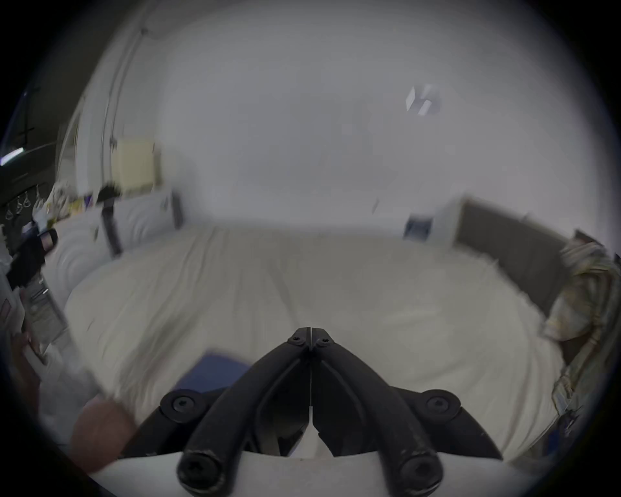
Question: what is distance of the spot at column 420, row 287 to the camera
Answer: 48.9 cm

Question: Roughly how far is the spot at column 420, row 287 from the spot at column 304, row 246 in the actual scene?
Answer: 46.0 cm

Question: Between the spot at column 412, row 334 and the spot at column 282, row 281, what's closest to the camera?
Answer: The spot at column 412, row 334

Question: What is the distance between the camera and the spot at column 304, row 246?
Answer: 74.5 cm

